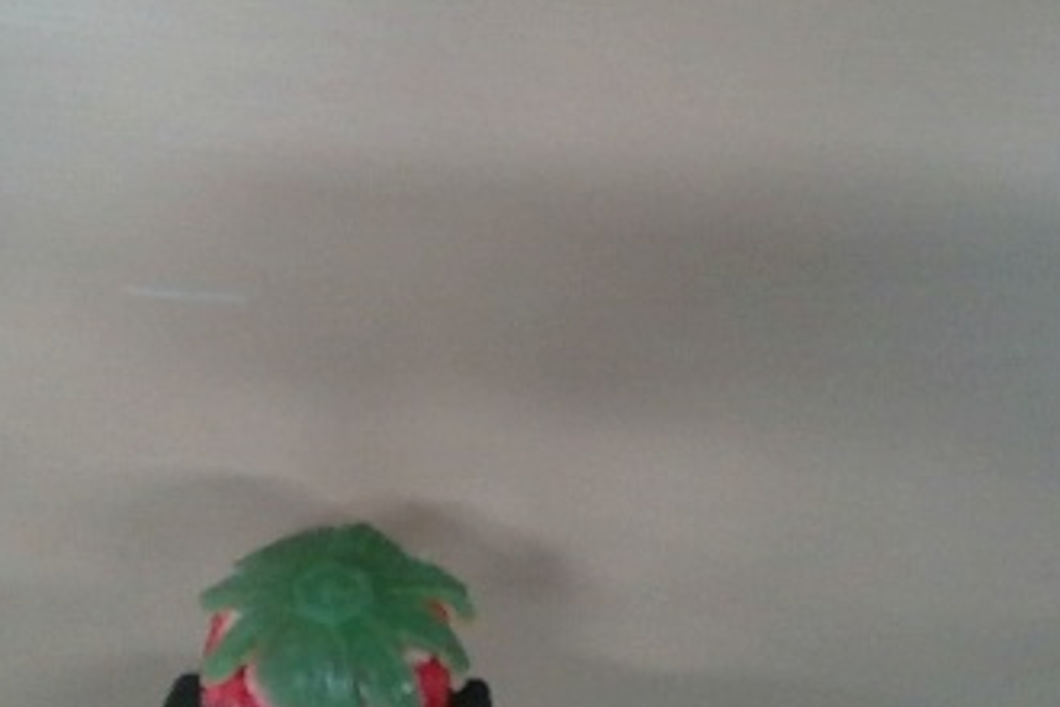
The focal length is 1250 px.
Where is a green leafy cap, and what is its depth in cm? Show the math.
Position in the image: (335, 608)
Endpoints: (228, 626), (453, 635)
Size in the image = sqrt((453 - 228)^2 + (635 - 626)^2) = 225 px
Real size ≈ 2.6 cm
Distance = focal length * real size / size in the image = 1250 * 2.6 / 225 = 14.4 cm
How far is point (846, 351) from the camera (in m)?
0.165
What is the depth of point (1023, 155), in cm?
16.0
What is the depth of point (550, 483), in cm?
17.0
